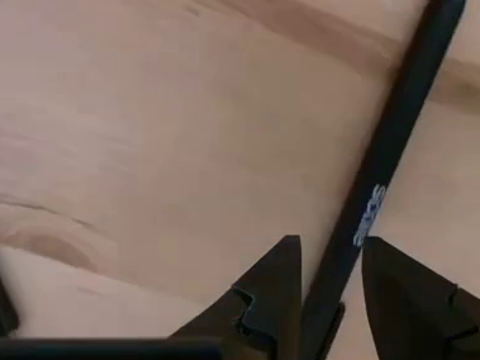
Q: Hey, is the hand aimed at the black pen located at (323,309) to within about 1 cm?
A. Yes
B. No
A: B.
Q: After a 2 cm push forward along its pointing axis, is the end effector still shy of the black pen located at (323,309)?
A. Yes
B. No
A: B.
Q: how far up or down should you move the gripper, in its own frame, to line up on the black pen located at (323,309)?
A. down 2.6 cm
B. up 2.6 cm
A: A.
